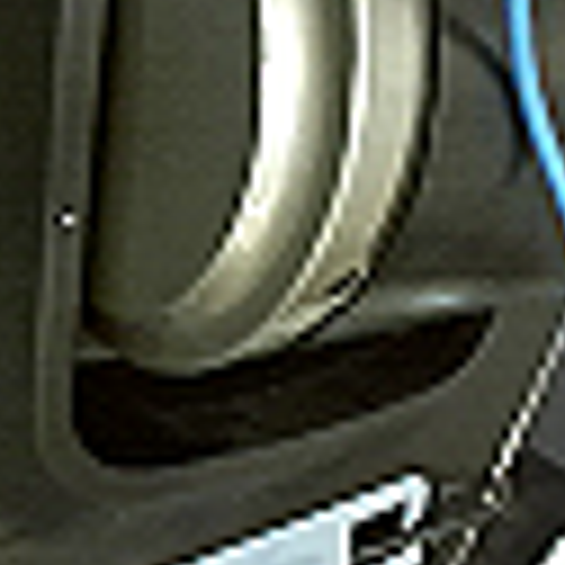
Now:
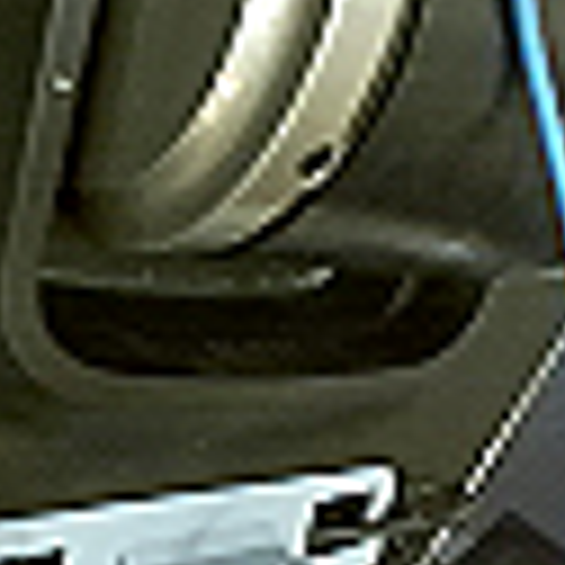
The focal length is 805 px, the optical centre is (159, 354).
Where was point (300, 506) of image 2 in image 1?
[341, 528]
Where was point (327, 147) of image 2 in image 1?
[353, 271]
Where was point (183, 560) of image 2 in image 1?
out of view
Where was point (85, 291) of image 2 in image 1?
[105, 372]
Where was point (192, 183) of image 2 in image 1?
[219, 318]
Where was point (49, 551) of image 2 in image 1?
out of view
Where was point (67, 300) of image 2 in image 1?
[90, 389]
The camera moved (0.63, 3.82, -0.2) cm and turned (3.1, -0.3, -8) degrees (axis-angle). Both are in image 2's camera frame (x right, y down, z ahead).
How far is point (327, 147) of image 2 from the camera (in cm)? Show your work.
Same point in image 1: (353, 271)
Lens distortion: small
With the camera's turn undone = (353, 271) rotated by (-3.1, 0.3, 8) degrees = (363, 343)
Shift in y = 343 − 147 = 196 px
Pixels from centre = 343 − 354 = -11 px
Depth = (focal length × move down − pixels from centre × move ahead) ÷ shift = (805 × 3.82 − (-11) × (-0.2)) ÷ 196 = (3075.1 − 2.2) ÷ 196 = 3072.9 ÷ 196 = 15.7 cm
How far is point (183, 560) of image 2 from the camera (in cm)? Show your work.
Same point in image 1: out of view, so can't triangulate
Estimated depth ≈ 28.5 cm
